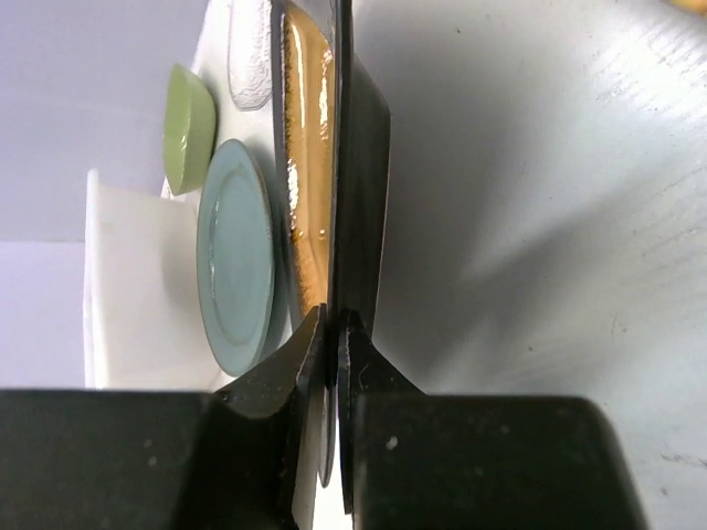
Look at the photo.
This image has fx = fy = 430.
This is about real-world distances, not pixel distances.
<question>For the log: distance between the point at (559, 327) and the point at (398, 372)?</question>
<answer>About 8.8 cm</answer>
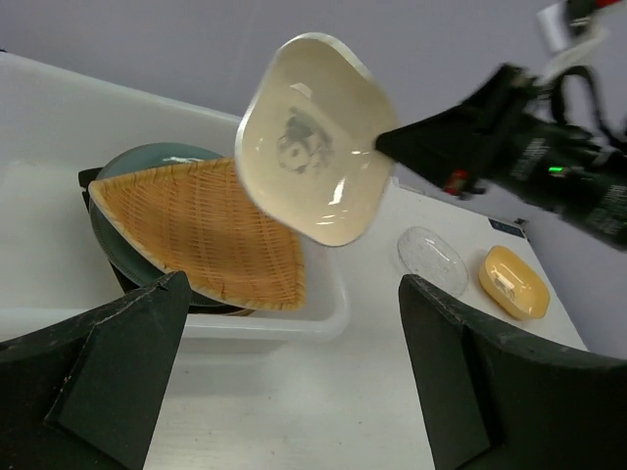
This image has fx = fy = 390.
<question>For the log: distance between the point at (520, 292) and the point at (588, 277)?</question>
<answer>About 20.7 cm</answer>
